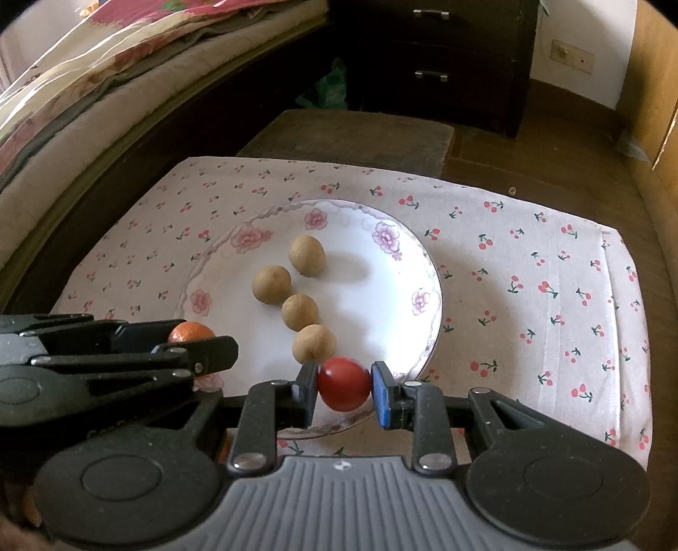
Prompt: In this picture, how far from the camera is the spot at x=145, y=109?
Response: 0.323 m

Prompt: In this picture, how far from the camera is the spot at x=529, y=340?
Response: 0.196 m

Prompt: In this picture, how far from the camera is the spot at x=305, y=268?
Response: 0.231 m

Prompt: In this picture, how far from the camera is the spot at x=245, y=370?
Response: 0.203 m

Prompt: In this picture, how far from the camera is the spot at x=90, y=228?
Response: 0.301 m

